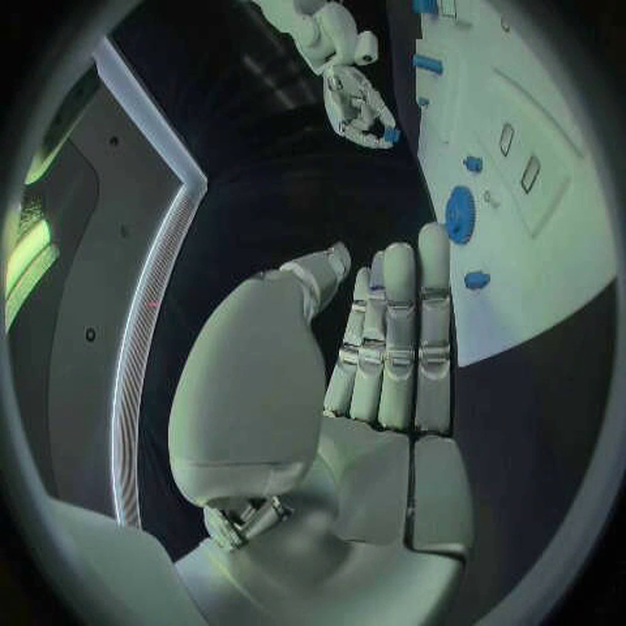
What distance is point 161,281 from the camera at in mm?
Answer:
873 mm.
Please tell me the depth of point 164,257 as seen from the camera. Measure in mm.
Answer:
897 mm.
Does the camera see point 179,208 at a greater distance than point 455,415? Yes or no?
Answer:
Yes.
